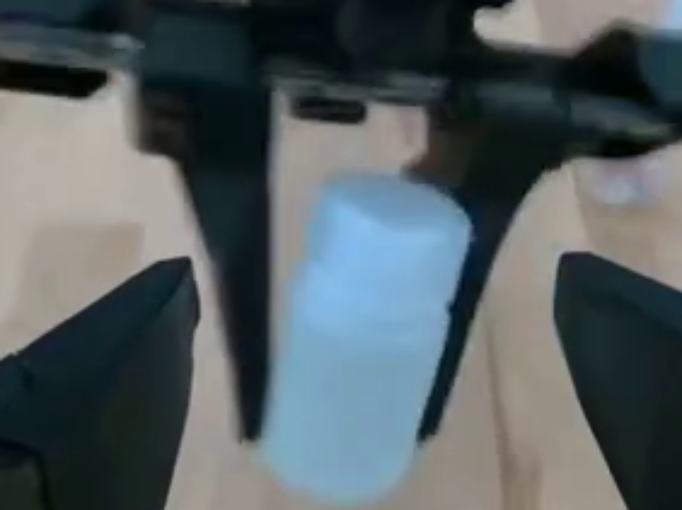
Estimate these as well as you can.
**At what distance from the camera does the white bottle appear?**
Along the camera's viewing axis, the white bottle is 5.7 inches out.

**What does the white bottle measure lengthwise?**
From one end to the other, the white bottle is roughly 2.6 inches.

**What width must the gripper clear to close on the white bottle?**
To grasp the white bottle, the gripper must open about 1.3 inches.

